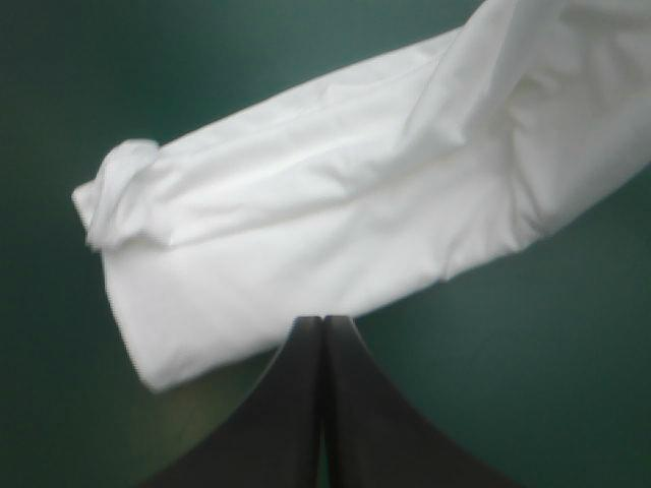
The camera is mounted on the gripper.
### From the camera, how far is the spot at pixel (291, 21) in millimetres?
The camera is separated from the spot at pixel (291, 21) by 317 mm.

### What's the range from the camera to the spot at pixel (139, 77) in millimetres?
The depth at the spot at pixel (139, 77) is 326 mm.

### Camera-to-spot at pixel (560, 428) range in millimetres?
Seen from the camera, the spot at pixel (560, 428) lies at a depth of 284 mm.

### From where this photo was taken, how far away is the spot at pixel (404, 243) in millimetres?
The z-distance from the camera to the spot at pixel (404, 243) is 289 mm.

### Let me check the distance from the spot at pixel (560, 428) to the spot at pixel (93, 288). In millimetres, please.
From the spot at pixel (560, 428) to the spot at pixel (93, 288) it is 291 mm.

